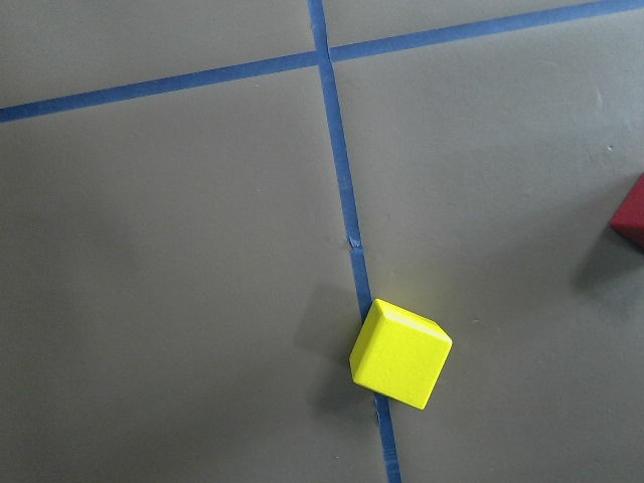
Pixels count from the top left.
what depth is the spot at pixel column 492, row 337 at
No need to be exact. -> Estimated at 34 cm.
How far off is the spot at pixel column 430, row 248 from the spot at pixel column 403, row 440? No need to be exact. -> It's about 15 cm.
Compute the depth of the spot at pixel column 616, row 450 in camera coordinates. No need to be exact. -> The depth is 35 cm.
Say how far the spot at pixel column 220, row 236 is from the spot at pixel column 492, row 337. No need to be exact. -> roughly 21 cm
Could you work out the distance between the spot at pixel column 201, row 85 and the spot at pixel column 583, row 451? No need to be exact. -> ~39 cm
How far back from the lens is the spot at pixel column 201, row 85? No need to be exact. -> 33 cm.
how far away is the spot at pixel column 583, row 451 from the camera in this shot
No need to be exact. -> The spot at pixel column 583, row 451 sits about 35 cm away.
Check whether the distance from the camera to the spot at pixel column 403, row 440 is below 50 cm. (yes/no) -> Yes.
